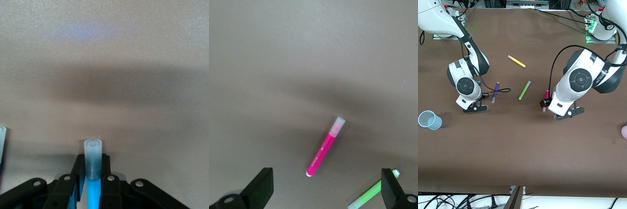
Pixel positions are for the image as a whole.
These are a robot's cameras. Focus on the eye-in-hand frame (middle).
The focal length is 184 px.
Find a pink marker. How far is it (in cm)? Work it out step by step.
Position in the image: (324, 147)
Opposite edges: (308, 176), (342, 118)
Apparent size = sqrt((342 - 308)**2 + (176 - 118)**2) = 67 px
Physical size ~ 13.0 cm
Distance from the camera = focal length * physical size / apparent size = 184 * 13.0 / 67 = 35.7 cm
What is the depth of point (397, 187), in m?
0.118
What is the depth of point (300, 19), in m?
0.288
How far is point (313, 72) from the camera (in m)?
0.311
